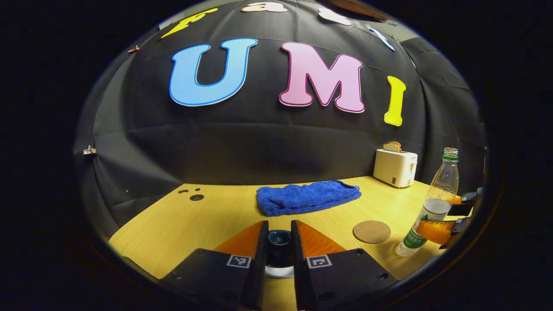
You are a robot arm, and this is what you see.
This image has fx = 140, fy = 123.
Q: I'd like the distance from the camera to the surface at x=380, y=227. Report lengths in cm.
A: Its depth is about 20.1 cm.
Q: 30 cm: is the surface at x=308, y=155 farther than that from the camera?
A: Yes
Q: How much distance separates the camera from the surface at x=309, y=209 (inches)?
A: 13.6 in or so.
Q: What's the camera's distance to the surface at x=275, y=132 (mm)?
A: The surface at x=275, y=132 sits about 449 mm away.
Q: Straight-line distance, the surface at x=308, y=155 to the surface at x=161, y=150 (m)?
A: About 0.588 m.
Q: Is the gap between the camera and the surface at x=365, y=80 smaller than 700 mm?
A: Yes
